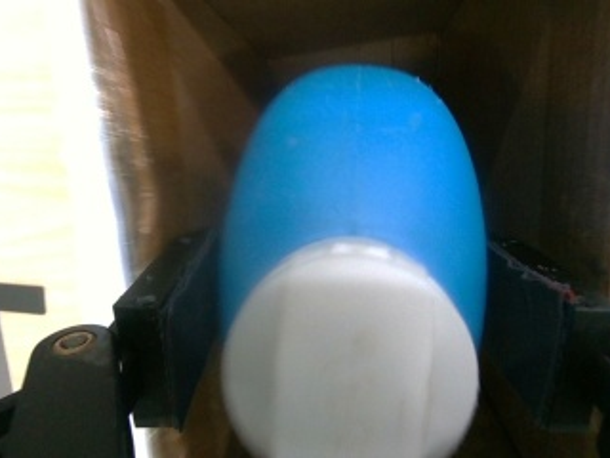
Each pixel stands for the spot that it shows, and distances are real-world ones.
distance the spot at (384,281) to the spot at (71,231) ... 27.2 centimeters
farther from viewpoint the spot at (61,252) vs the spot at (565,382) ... the spot at (61,252)
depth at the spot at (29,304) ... 29.3 centimeters
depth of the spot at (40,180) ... 26.9 centimeters
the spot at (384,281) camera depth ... 6.3 centimeters
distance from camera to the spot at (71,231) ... 27.6 centimeters
